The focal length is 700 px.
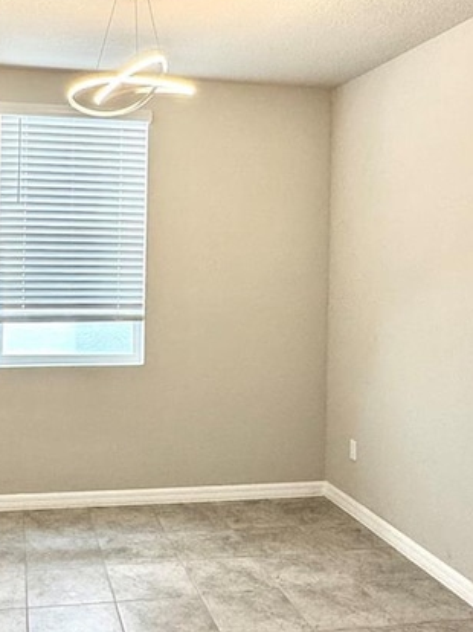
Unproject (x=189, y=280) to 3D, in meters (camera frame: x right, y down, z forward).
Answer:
(-0.30, -0.23, 4.31)

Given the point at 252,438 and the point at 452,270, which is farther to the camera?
the point at 252,438

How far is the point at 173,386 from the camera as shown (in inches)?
170

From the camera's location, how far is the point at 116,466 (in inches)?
167

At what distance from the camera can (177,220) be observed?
14.0 feet

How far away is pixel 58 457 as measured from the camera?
4.12 metres

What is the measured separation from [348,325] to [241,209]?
96 cm

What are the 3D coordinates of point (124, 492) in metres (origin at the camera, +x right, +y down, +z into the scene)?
(-0.69, 1.05, 4.25)

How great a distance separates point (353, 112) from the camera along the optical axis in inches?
166

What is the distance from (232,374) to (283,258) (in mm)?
797

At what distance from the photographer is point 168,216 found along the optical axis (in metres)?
4.24

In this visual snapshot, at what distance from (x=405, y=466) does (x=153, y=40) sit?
2533mm

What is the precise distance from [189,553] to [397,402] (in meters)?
1.33

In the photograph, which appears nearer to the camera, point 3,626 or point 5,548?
point 3,626

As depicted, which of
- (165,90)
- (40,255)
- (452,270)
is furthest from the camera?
(40,255)

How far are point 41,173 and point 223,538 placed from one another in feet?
7.51

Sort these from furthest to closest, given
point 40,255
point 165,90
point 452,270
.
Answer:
point 40,255, point 452,270, point 165,90

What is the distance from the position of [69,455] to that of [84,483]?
0.19 meters

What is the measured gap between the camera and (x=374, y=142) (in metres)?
4.00

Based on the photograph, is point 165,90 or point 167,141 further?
point 167,141

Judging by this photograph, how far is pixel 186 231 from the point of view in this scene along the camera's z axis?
14.0 feet

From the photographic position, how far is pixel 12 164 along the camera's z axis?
3900 mm

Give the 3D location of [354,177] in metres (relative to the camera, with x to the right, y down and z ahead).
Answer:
(0.69, -0.83, 4.23)
